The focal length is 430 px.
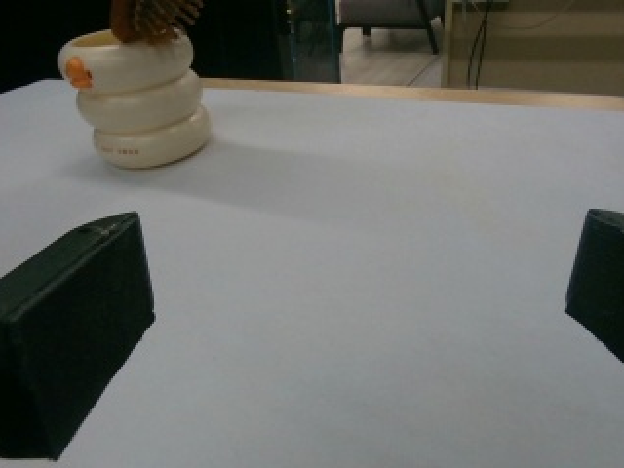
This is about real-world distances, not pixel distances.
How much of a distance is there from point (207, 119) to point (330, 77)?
75.47 inches

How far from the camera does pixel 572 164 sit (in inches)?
11.46

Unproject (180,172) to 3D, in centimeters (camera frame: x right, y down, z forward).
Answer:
(-10.9, -5.1, 35.6)

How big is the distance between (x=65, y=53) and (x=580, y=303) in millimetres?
376

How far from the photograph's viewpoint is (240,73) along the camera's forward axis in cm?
160.7

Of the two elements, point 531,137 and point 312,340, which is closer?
point 312,340

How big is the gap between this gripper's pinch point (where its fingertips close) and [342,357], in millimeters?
87

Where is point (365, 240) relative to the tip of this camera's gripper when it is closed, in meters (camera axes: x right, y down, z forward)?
(0.019, -0.002, 0.140)

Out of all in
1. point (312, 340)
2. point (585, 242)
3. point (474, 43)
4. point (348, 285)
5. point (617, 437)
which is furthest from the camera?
point (474, 43)

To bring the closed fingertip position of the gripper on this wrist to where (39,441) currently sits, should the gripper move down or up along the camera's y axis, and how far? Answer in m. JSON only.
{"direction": "down", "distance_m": 0.023}

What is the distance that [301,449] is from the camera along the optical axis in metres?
0.154

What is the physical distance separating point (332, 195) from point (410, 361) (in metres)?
0.147

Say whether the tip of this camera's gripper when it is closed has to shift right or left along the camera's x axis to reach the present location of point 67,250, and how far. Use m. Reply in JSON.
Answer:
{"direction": "left", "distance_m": 0.054}

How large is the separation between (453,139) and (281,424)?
0.886ft

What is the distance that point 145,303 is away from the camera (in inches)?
3.45

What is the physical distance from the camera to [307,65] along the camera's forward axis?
1.906m

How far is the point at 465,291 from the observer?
206 millimetres

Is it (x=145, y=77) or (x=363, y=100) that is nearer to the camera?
(x=145, y=77)

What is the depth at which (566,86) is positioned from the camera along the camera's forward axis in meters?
1.318

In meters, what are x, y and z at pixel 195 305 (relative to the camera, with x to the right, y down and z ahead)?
(-0.060, 0.037, 0.224)

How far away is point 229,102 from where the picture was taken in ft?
1.607

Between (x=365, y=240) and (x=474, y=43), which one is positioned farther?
(x=474, y=43)

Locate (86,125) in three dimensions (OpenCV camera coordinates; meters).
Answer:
(-0.250, -0.120, 0.479)

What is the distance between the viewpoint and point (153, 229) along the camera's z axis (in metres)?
0.289

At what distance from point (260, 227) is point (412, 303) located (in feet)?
0.379

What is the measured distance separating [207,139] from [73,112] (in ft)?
0.761

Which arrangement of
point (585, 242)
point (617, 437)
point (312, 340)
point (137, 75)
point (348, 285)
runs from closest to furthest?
point (585, 242) < point (617, 437) < point (312, 340) < point (348, 285) < point (137, 75)
